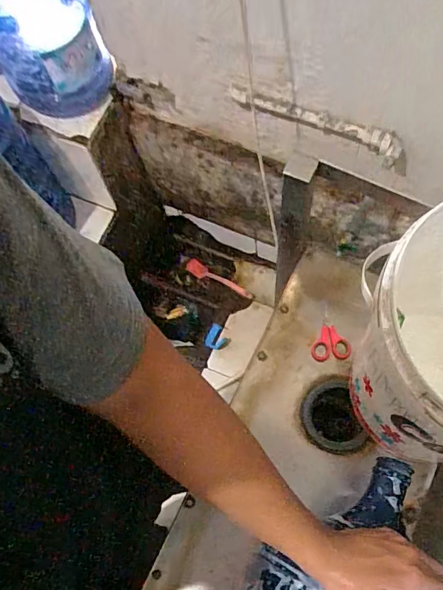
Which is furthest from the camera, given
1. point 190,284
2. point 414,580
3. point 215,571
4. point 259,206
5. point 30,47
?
point 190,284

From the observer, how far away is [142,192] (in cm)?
160.6

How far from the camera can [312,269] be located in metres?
0.877

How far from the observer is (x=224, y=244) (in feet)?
5.390

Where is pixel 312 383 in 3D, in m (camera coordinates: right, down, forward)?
(0.156, 0.154, 0.739)

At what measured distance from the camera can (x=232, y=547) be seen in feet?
2.066

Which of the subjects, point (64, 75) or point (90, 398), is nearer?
point (90, 398)

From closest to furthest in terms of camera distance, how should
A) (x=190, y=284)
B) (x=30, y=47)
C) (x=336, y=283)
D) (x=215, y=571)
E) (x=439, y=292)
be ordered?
(x=215, y=571), (x=439, y=292), (x=336, y=283), (x=30, y=47), (x=190, y=284)

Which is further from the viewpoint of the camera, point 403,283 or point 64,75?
point 64,75

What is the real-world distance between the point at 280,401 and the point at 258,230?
2.707 ft

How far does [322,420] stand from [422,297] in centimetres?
26.4

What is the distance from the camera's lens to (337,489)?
2.111ft

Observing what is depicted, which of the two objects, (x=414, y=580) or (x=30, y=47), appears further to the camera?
(x=30, y=47)

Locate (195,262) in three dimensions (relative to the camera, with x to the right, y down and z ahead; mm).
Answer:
(-80, -87, 1762)

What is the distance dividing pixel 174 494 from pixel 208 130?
36.47 inches

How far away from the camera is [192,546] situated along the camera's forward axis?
640 mm

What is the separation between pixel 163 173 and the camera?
1.496 metres

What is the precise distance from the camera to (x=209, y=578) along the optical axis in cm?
61.2

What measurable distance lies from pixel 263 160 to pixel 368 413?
0.795 meters

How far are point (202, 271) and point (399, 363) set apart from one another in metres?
1.330

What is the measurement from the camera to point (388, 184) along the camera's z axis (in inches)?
26.06

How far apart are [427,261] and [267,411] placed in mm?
347

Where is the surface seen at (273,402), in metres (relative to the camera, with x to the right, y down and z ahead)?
(0.089, 0.189, 0.742)
